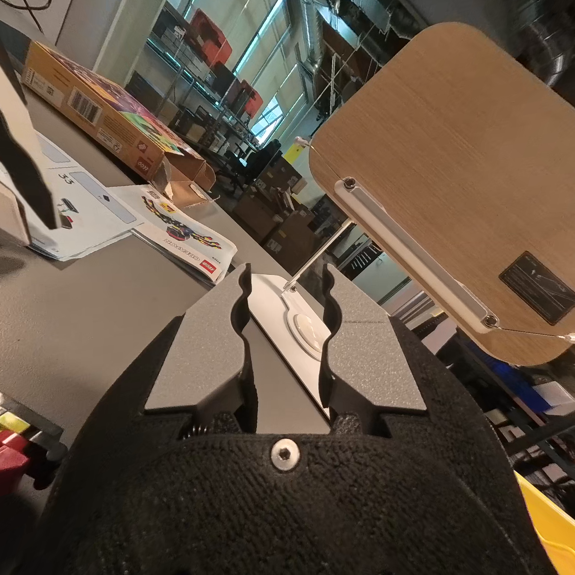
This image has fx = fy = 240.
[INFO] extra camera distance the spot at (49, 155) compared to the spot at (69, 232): 1.0 inches
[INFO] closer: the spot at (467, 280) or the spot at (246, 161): the spot at (467, 280)
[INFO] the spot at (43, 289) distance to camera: 5.2 inches
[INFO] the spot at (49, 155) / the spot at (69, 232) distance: 3.2 inches
